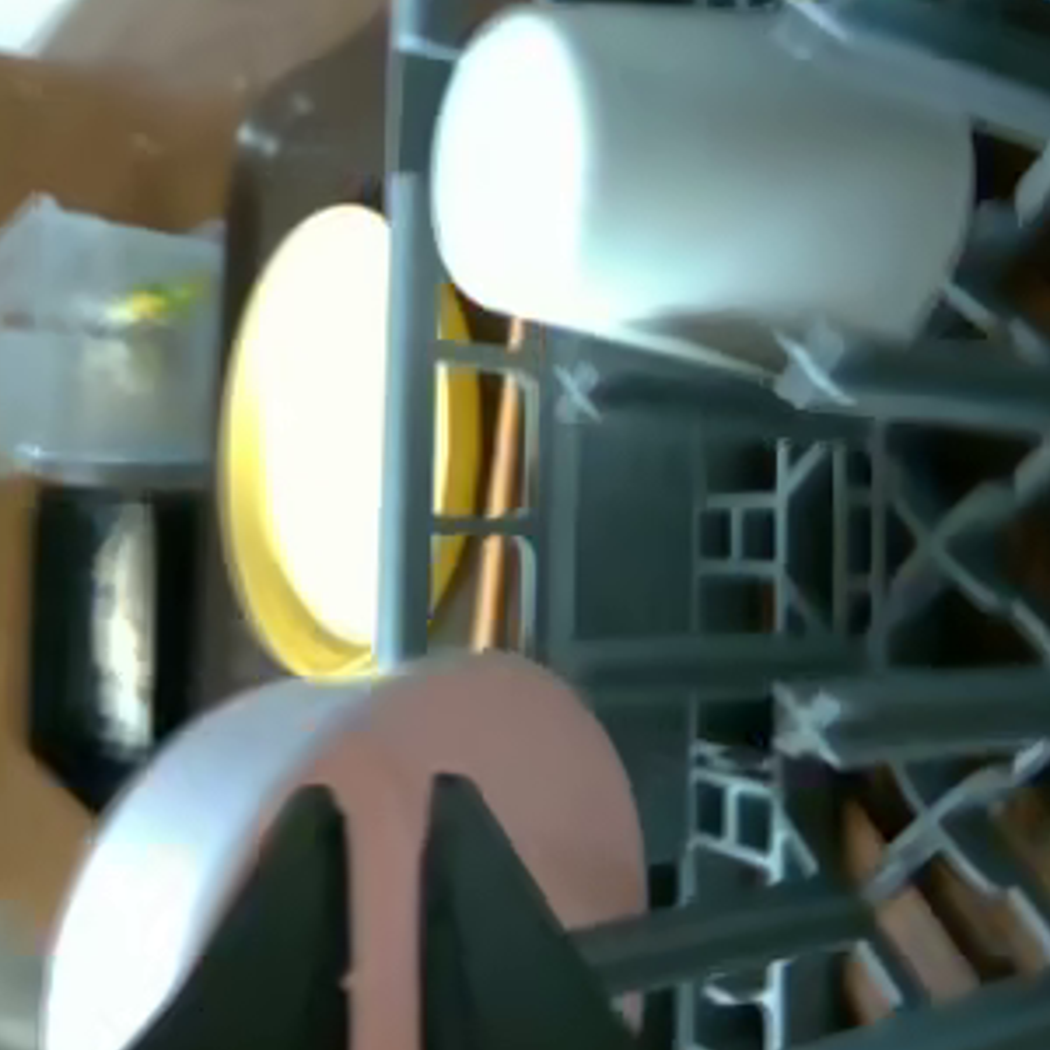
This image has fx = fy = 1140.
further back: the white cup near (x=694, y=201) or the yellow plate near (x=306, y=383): yellow plate
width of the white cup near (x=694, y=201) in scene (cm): 6.4
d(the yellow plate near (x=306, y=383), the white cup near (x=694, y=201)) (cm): 30.5
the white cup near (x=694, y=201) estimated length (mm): 109
